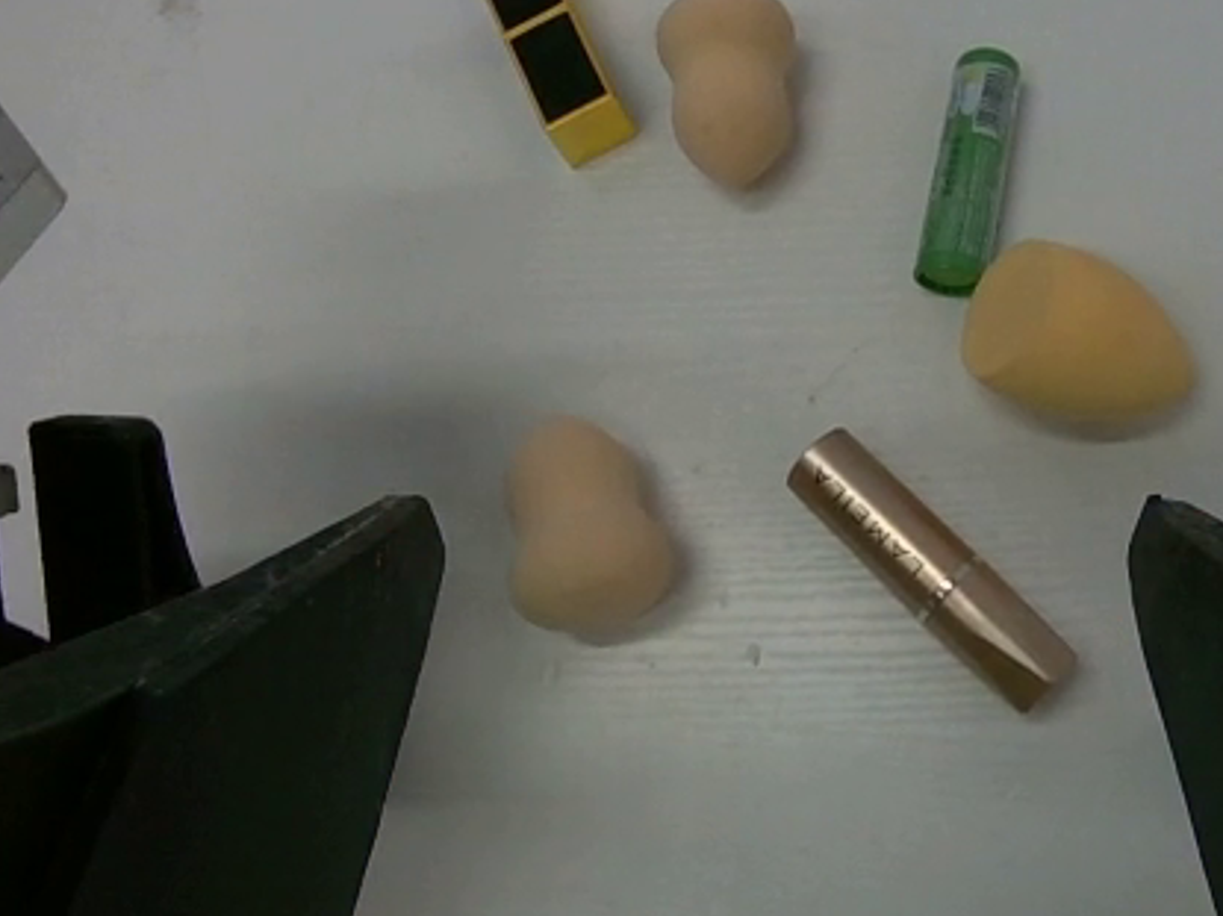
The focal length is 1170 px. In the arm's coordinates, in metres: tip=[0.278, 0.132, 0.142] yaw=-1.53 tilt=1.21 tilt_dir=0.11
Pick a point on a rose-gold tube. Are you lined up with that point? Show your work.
Rose-gold tube: at (929, 569)
Spot straight below the gripper: (897, 646)
Error right in the image ≈ 0.010 m
Error up in the image ≈ 0.016 m
Image right, in the arm's axes = (cos(yaw), sin(yaw)) = (cos(-1.53), sin(-1.53)) = (0.041, -0.999)
Image up, in the arm's axes = (-sin(yaw), cos(yaw)) = (0.999, 0.041)
Move = error right * image right + error up * image up = 0.010 * (0.041, -0.999) + 0.016 * (0.999, 0.041) = (0.016, -0.009) m
New position = tip + move = (0.278, 0.132) + (0.016, -0.009) = (0.294, 0.123) m
Distance to move = sqrt(0.016^2 + (-0.009)^2) = 0.018 m
Lined up (within 0.02 m)? 0.018 < 0.02, so yes
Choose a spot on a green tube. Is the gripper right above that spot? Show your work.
Green tube: at (965, 172)
Spot straight below the gripper: (897, 646)
Error right in the image ≈ 0.024 m
Error up in the image ≈ 0.118 m
Image right, in the arm's axes = (cos(yaw), sin(yaw)) = (cos(-1.53), sin(-1.53)) = (0.041, -0.999)
Image up, in the arm's axes = (-sin(yaw), cos(yaw)) = (0.999, 0.041)
Move = error right * image right + error up * image up = 0.024 * (0.041, -0.999) + 0.118 * (0.999, 0.041) = (0.119, -0.019) m
New position = tip + move = (0.278, 0.132) + (0.119, -0.019) = (0.397, 0.113) m
Distance to move = sqrt(0.119^2 + (-0.019)^2) = 0.121 m
Lined up (within 0.02 m)? 0.121 >= 0.02, so no
